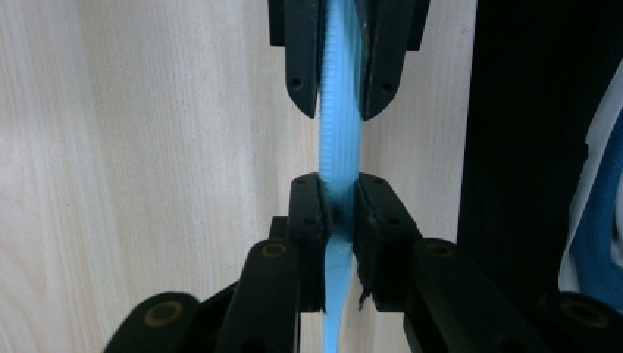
Q: If I'm looking through this camera, how far away is the surface at (418,27)? Round it.
A: Along the camera's viewing axis, the surface at (418,27) is 9 centimeters out.
Q: Give me the range from the camera to the surface at (253,112). Round it.
A: Measured from the camera, the surface at (253,112) is 16 centimeters away.
Q: From the camera, how far is the surface at (96,127)? Round it.
A: From where the picture was taken, the surface at (96,127) is about 17 centimeters away.
Q: Please compute the straight-line distance between the surface at (9,141) and the surface at (268,66). Round it.
A: As the crow flies, the surface at (9,141) to the surface at (268,66) is 15 centimeters.
Q: Depth estimate for the surface at (268,66), please. Round it.
A: The surface at (268,66) lies at roughly 16 centimeters from the camera.
Q: What's the z-distance of the surface at (9,141) from the camera? Round it.
A: From the lens, the surface at (9,141) is about 17 centimeters away.
